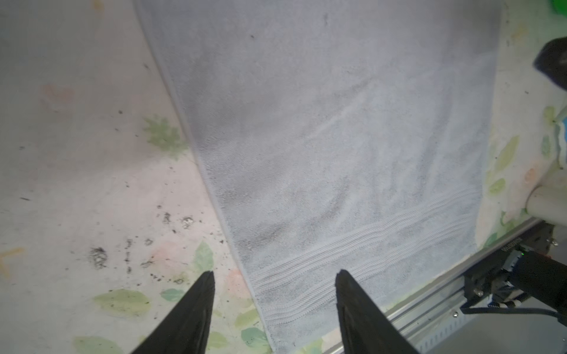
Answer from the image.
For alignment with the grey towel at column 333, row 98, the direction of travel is right.
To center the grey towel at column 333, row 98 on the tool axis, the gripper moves 5.5 centimeters to the right and 6.1 centimeters up.
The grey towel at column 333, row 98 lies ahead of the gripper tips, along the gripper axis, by 12.9 centimeters.
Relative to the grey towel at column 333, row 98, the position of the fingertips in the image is lower.
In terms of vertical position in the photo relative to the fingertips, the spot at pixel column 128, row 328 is further down.
